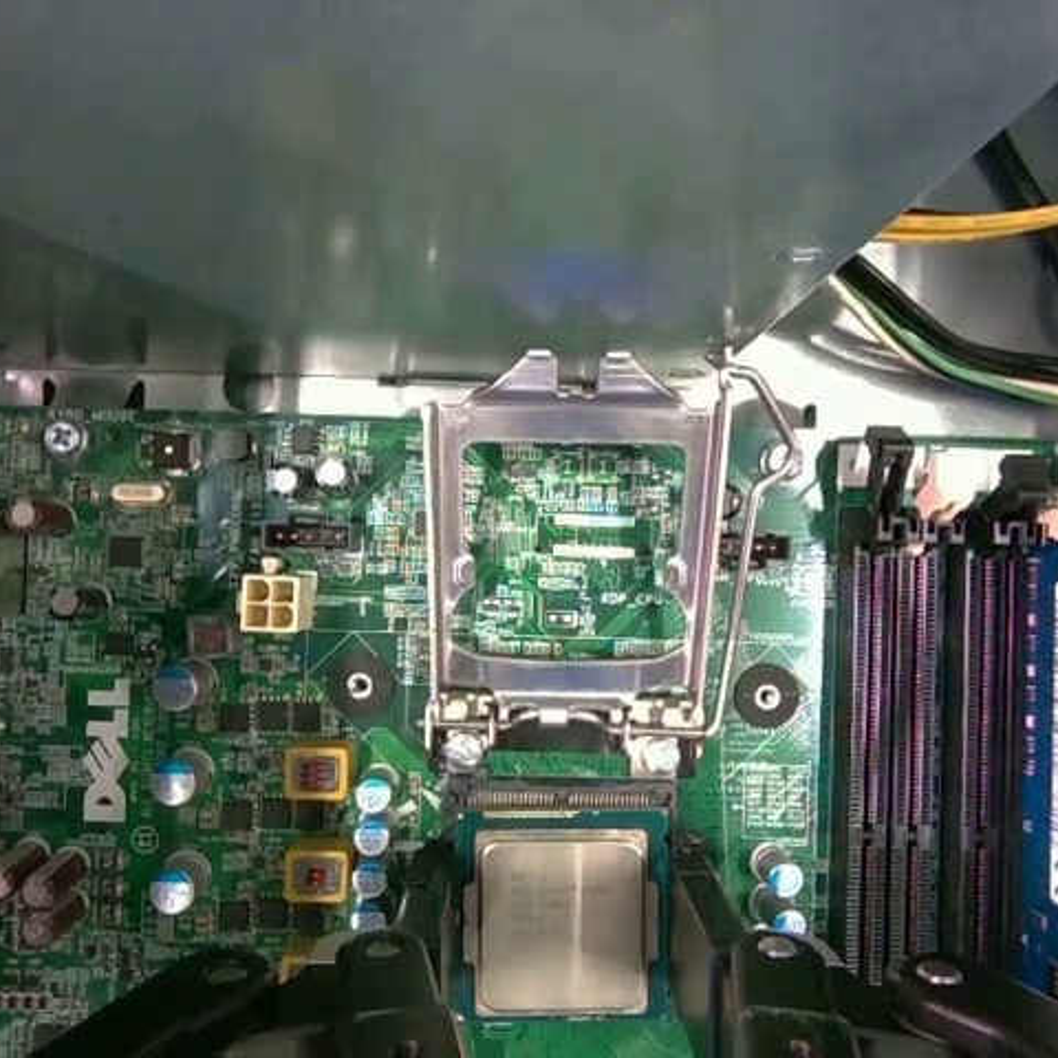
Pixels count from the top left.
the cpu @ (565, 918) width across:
31 millimetres
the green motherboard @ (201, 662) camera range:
160 millimetres
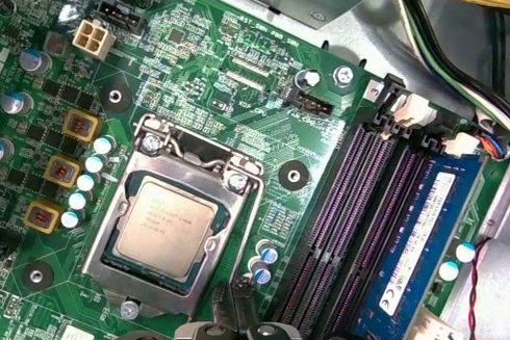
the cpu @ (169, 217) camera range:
154 millimetres
